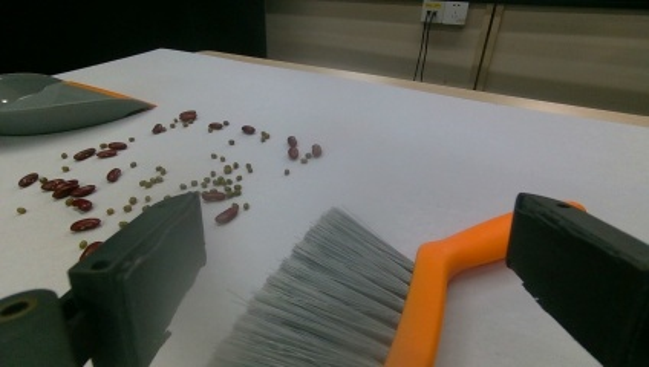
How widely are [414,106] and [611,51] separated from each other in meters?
1.199

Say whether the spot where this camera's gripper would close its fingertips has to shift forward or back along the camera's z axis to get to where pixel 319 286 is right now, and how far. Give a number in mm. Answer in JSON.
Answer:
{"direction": "forward", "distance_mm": 56}

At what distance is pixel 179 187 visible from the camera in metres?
0.243

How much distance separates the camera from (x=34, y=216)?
8.62 inches

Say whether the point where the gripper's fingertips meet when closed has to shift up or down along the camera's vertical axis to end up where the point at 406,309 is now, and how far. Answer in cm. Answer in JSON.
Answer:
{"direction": "down", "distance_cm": 5.0}

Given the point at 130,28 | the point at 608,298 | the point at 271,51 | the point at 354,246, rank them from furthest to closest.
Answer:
the point at 271,51
the point at 130,28
the point at 354,246
the point at 608,298

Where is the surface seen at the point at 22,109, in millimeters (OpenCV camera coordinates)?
(-270, -66, 296)

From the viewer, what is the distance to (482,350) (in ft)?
0.464

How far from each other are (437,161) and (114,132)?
1.006ft

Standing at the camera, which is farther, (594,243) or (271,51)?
(271,51)

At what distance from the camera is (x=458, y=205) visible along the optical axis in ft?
0.734

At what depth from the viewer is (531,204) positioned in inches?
3.25

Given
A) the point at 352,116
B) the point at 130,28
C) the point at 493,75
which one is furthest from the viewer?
the point at 493,75

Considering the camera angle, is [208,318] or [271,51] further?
[271,51]

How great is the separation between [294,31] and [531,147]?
4.859 ft

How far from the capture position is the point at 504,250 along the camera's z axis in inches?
6.95

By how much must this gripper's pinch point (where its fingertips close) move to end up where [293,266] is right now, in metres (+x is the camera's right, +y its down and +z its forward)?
(-0.025, 0.039, 0.068)

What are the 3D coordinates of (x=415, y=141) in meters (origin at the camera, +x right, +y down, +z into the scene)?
(0.083, -0.038, 0.302)

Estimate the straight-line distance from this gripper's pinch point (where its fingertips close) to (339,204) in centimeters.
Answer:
11.4

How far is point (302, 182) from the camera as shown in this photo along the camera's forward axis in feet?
0.817

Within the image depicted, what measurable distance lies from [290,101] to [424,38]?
1.177m

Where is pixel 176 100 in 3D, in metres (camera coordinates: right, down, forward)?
(-0.178, -0.100, 0.401)

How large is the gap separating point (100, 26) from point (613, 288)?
1129mm

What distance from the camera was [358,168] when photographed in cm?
26.3

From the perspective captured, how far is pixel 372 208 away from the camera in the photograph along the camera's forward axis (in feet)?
0.727

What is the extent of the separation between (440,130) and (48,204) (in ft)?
1.062

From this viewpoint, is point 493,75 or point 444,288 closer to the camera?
point 444,288
